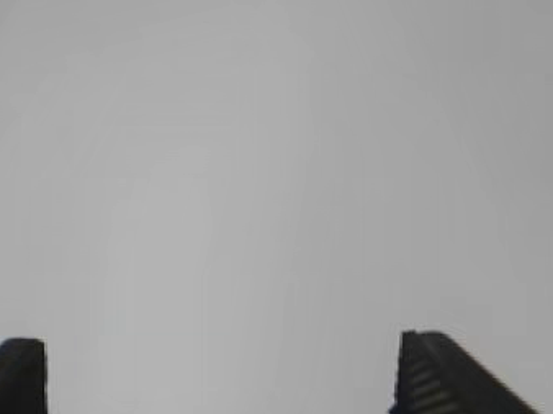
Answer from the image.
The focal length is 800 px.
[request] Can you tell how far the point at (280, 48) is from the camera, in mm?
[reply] 509mm.
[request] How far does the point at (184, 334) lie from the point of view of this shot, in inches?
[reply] 15.1in.
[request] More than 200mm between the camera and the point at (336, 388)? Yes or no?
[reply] Yes.
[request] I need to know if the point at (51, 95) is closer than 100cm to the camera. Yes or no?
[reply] Yes.
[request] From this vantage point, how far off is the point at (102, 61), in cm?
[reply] 49.5cm.
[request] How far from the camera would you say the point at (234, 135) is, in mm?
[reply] 464mm.
